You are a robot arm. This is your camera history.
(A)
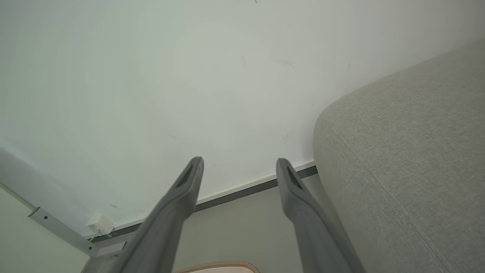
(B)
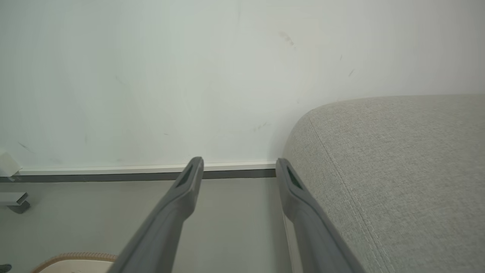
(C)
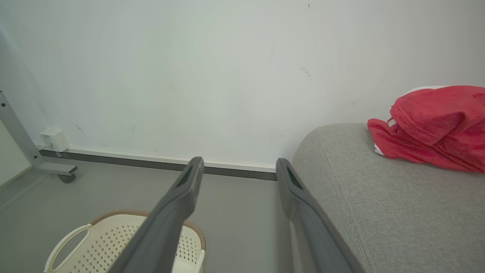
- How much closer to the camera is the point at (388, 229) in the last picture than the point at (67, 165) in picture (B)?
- 43.5 centimetres
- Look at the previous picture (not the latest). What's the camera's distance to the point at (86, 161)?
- approx. 63.8 centimetres
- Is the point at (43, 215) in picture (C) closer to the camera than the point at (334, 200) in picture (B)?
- nope
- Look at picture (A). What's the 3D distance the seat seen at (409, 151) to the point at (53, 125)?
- approx. 96.8 centimetres
